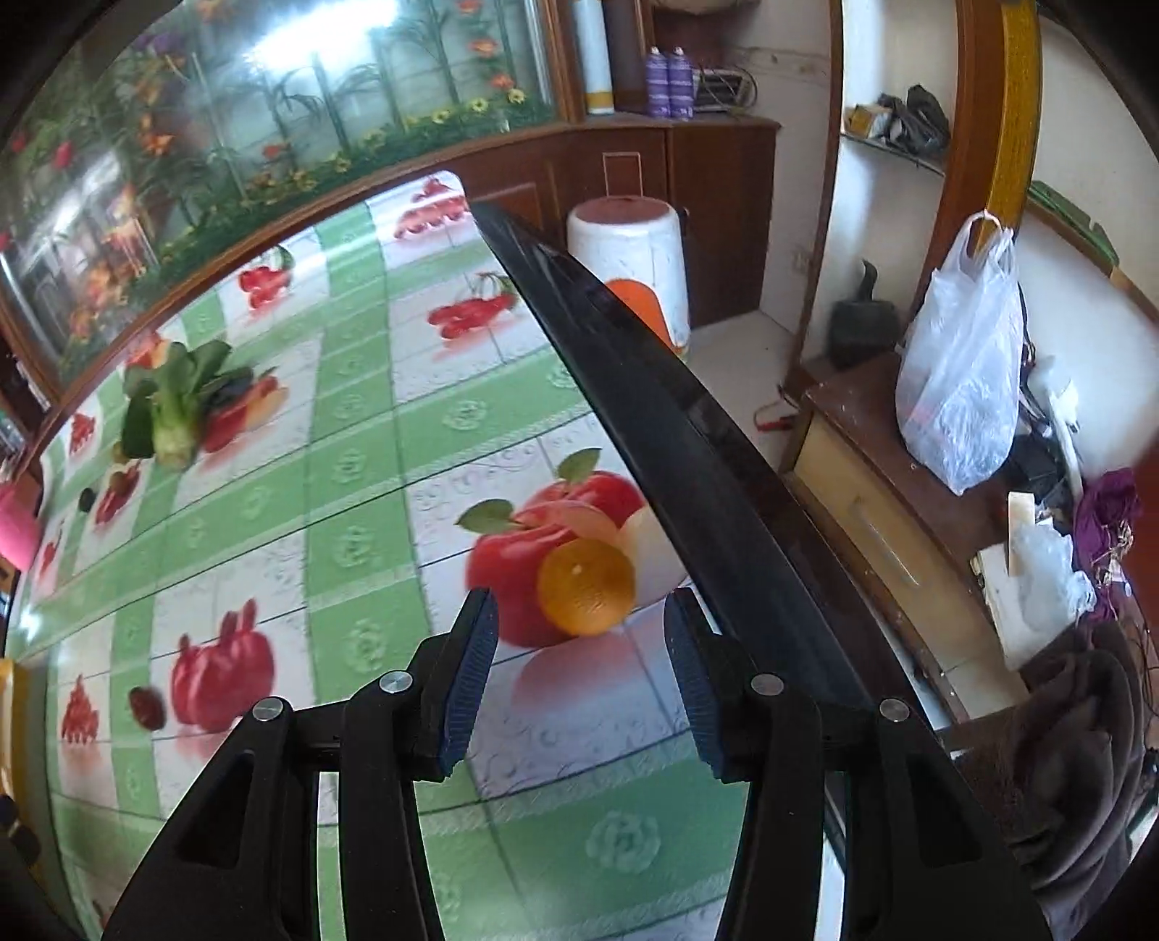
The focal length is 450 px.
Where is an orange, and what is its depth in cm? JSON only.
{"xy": [585, 586], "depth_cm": 13.3}
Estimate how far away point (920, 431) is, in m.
0.592
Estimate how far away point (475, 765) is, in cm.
12.4
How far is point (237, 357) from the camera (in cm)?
31.6
